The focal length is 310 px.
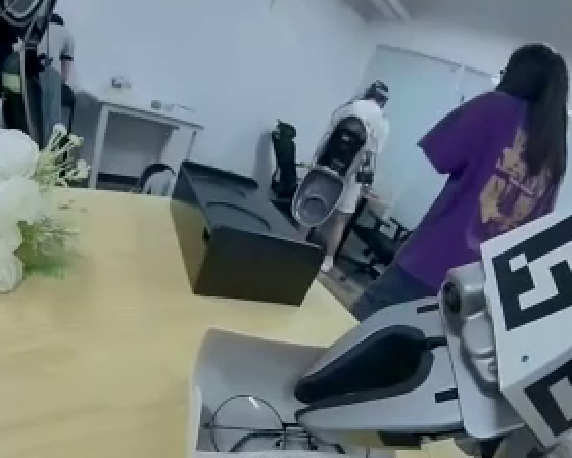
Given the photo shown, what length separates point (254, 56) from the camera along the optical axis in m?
3.28

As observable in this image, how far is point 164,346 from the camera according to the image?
0.24 meters

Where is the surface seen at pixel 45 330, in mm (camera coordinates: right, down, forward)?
(-192, 71, 197)

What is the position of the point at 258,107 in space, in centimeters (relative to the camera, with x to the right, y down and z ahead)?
(-30.1, -140.2, 359.9)

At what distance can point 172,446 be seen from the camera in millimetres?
158

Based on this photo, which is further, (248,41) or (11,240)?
(248,41)

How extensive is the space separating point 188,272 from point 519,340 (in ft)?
1.05

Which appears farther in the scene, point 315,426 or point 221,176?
point 221,176

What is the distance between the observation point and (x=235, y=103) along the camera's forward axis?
11.146 feet

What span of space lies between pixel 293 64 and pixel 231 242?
12.561 feet

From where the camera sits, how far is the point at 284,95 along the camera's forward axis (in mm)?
3728

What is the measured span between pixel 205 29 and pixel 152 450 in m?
3.46

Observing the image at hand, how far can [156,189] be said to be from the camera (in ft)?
7.15

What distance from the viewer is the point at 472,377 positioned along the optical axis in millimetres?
129

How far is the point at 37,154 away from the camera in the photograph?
21.2 centimetres

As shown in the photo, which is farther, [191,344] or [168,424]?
[191,344]

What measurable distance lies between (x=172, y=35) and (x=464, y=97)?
2.97m
